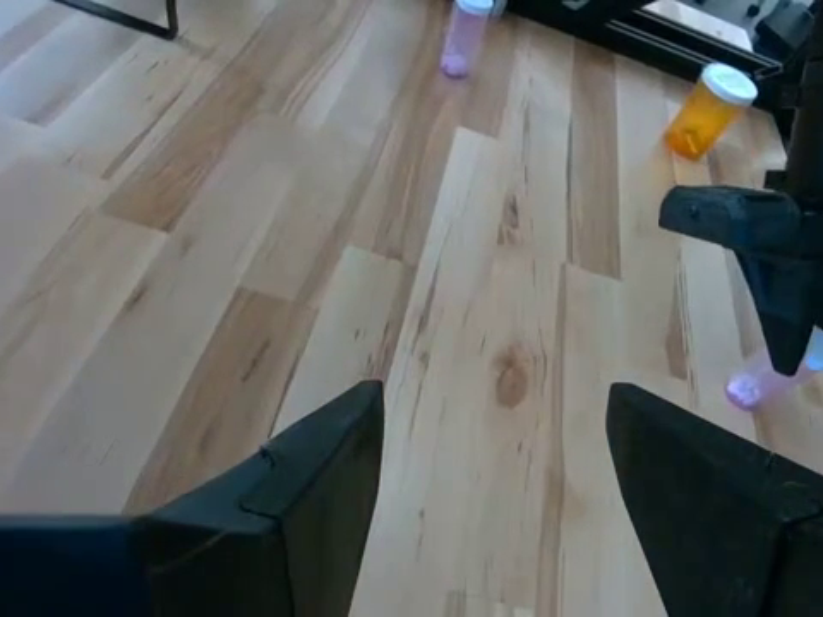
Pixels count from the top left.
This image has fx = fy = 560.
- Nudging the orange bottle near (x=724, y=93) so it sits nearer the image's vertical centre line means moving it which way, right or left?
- Left
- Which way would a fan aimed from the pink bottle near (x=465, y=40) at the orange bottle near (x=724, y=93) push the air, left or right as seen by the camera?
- Right
